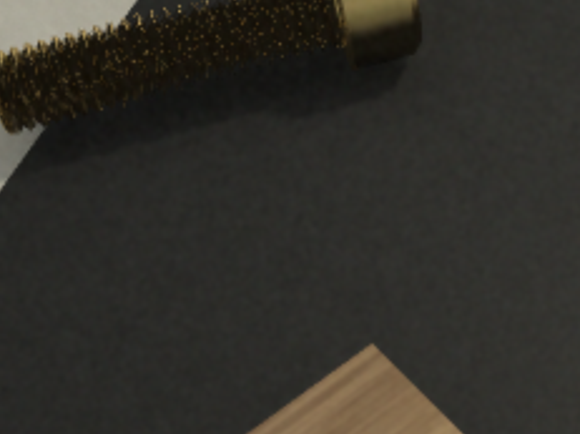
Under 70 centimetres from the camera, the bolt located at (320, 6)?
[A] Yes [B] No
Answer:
[A]
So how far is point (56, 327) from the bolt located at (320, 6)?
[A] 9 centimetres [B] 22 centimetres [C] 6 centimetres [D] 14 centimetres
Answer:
[A]
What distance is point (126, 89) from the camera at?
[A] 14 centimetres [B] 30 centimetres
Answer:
[B]
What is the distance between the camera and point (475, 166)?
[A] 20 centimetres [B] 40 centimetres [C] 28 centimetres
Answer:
[C]
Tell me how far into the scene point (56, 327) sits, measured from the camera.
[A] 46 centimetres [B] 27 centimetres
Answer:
[B]
